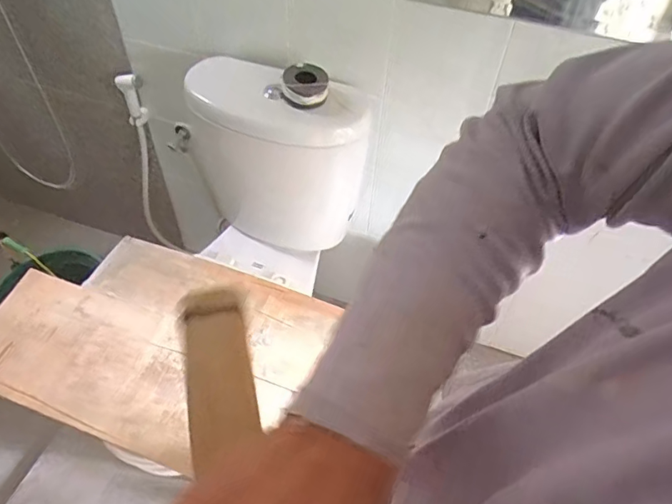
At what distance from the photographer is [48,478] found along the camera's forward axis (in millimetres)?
1259

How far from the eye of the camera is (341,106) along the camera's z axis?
3.044 feet

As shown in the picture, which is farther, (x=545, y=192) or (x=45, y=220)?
(x=45, y=220)

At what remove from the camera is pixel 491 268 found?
10.62 inches

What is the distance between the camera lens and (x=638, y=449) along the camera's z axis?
0.580ft

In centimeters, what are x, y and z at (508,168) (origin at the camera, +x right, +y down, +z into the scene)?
(9.2, -4.4, 27.4)

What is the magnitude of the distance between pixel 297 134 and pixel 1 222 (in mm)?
1283

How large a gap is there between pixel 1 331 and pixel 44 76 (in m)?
0.613

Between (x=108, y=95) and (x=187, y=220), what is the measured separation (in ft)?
1.320

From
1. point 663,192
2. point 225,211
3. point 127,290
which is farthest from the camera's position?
point 225,211

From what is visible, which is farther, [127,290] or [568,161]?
[127,290]

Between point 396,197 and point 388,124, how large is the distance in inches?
7.54

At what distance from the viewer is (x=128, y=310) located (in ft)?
3.394

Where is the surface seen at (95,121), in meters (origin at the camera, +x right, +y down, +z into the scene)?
(-0.616, -0.335, 1.319)

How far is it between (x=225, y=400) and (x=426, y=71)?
904mm

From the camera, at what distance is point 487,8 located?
1.605 meters

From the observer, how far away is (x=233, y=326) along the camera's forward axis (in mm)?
316

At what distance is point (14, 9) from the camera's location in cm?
109.4

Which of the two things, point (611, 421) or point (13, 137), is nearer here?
point (611, 421)

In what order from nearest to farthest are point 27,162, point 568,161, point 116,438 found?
point 568,161 < point 116,438 < point 27,162

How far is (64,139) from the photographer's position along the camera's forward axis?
1.363m

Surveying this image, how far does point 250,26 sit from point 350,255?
0.708 m

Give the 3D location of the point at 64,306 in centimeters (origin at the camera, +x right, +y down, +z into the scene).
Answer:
(-54.5, 11.0, 103.5)
